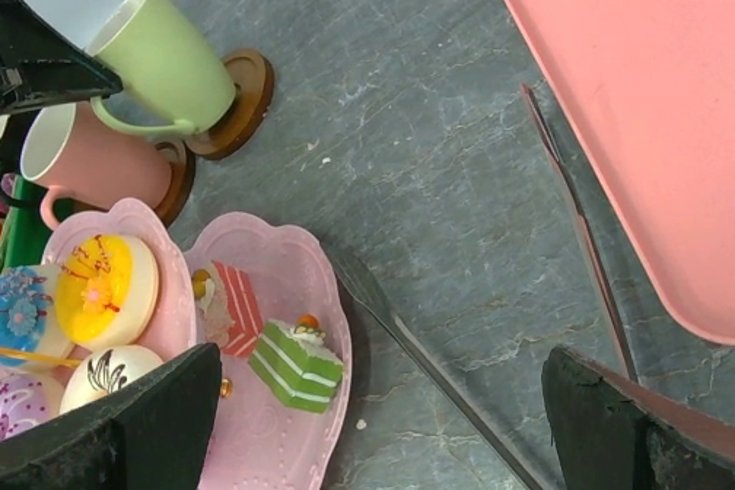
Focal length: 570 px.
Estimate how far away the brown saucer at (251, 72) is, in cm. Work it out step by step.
Real size: about 10.5 cm
Edges: (210, 159), (259, 53)
Size in the image = sqrt((259 - 210)^2 + (159 - 53)^2) = 117 px
Depth = focal length * real size / size in the image = 570 * 10.5 / 117 = 51.2 cm
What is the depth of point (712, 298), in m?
0.259
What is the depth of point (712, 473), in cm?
7.5
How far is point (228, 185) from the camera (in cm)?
50.0
